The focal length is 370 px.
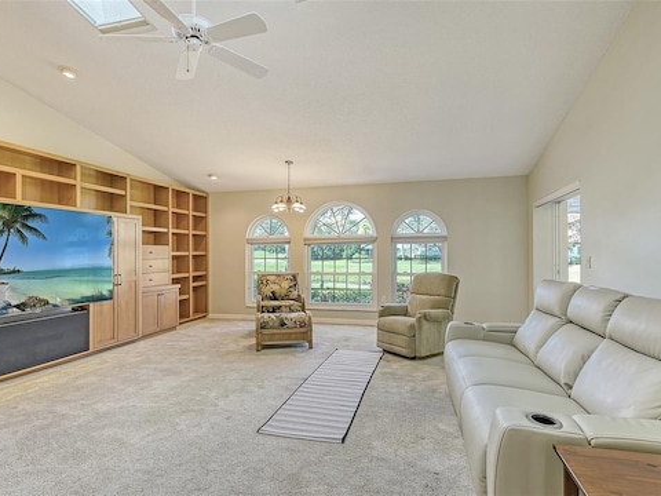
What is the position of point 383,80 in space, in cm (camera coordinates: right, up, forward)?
(52, 164, 364)

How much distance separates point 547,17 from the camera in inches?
112

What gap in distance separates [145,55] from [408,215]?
4410mm

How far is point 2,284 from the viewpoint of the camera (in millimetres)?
3651

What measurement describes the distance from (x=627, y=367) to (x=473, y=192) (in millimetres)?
4559

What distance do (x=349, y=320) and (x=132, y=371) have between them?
357 cm

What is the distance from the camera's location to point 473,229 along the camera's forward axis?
237 inches

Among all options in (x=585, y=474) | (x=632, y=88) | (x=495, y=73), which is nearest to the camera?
(x=585, y=474)

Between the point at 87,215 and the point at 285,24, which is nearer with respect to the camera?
the point at 285,24

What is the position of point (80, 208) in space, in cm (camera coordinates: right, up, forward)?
(-312, 49, 464)

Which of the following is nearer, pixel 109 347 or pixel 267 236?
pixel 109 347

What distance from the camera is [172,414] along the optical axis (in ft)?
9.61

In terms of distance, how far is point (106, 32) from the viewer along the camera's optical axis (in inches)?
92.0

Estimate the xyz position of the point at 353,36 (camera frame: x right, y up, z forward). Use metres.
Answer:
(0.19, 1.78, 3.12)

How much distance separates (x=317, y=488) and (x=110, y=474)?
1198mm

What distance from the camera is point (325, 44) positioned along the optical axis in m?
3.23

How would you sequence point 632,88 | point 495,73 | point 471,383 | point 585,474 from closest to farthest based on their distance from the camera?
point 585,474 < point 471,383 < point 632,88 < point 495,73

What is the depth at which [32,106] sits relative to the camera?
4318 millimetres

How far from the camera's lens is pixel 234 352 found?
4.74m

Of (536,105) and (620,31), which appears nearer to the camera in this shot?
(620,31)

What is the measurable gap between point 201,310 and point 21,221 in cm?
382

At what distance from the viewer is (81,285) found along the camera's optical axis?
14.8ft

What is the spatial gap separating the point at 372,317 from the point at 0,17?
580 centimetres
